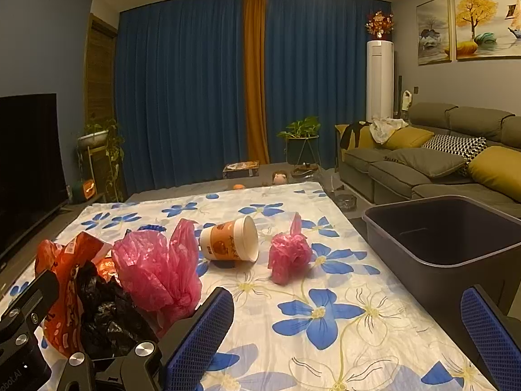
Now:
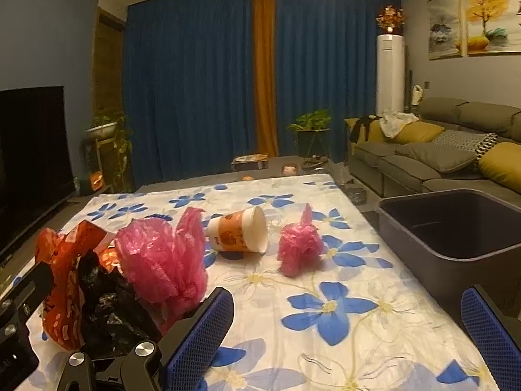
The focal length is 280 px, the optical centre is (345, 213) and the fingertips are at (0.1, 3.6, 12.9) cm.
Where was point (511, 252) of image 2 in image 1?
[496, 257]
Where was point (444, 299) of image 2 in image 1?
[430, 304]
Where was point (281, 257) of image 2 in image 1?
[271, 265]
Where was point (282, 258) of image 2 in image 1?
[272, 266]
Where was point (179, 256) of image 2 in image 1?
[173, 266]
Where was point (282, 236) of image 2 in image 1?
[272, 245]
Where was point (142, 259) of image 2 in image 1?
[139, 270]
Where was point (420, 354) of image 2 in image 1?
[406, 357]
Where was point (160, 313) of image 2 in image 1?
[156, 321]
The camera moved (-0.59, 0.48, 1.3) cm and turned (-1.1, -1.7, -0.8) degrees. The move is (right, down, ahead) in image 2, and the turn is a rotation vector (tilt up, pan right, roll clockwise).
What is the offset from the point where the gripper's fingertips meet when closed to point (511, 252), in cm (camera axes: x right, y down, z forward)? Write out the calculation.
Match in image 1: (496, 257)
Lens distortion: too large to triangulate
Depth by eye ≈ 28.3 cm
Right of the camera ≈ 19.4 cm
Down from the camera ≈ 4.5 cm
From the fingertips = (right, down, depth) − fingertips = (19.4, 4.5, 28.3) − (0.1, 3.6, 12.9) = (19.3, 0.9, 15.4) cm
If I closed now, would that point be between the fingertips? no
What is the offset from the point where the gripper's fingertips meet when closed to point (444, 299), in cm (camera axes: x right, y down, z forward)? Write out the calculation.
Match in image 1: (430, 304)
Lens distortion: too large to triangulate
Depth by eye ≈ 29.8 cm
Right of the camera ≈ 11.5 cm
Down from the camera ≈ 9.9 cm
From the fingertips = (right, down, depth) − fingertips = (11.5, 9.9, 29.8) − (0.1, 3.6, 12.9) = (11.4, 6.3, 16.9) cm
If I closed now, would that point be between the fingertips? no
